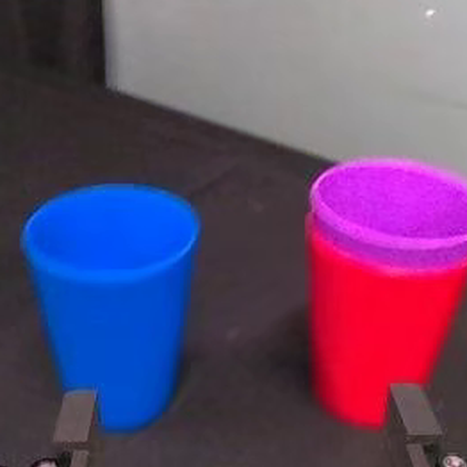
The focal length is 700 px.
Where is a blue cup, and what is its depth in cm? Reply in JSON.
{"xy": [109, 250], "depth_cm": 29.6}
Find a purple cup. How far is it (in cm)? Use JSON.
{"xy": [407, 214], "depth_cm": 29.1}
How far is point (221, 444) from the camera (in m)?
0.274
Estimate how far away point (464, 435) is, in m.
0.281
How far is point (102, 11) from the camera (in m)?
0.949
